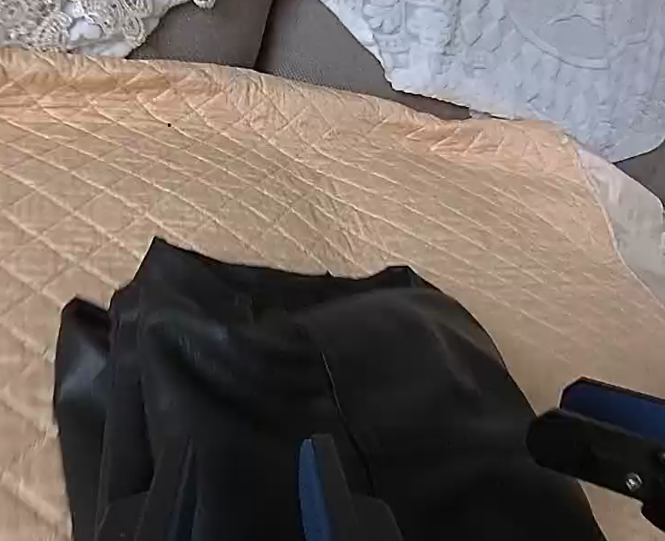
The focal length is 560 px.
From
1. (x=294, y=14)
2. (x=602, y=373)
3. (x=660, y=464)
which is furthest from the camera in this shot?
(x=294, y=14)

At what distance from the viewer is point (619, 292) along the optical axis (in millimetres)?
489

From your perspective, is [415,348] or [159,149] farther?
[159,149]

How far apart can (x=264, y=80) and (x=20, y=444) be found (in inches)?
14.73

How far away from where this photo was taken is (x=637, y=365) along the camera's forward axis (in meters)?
0.404

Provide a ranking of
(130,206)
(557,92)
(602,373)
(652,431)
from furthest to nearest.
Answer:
(557,92), (602,373), (130,206), (652,431)

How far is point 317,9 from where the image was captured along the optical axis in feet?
1.622

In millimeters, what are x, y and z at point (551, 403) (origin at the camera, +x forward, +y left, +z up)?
(333, -143, -82)

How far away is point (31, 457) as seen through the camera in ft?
0.584

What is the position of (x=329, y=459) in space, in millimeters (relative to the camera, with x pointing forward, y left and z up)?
(103, 0, -36)

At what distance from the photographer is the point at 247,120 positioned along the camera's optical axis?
459mm

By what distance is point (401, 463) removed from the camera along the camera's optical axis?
0.172m

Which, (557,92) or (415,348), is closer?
(415,348)

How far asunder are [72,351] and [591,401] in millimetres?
196

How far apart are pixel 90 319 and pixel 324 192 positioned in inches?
10.45

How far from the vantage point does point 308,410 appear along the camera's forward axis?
0.171 meters

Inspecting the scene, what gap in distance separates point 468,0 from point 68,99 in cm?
40.6

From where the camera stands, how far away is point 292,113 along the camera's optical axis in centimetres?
47.9

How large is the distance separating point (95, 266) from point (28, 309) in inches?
1.91

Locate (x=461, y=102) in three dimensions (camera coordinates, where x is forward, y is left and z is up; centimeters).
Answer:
(56.1, -14.0, 17.7)

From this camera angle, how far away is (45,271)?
257mm

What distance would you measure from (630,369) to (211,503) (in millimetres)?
375
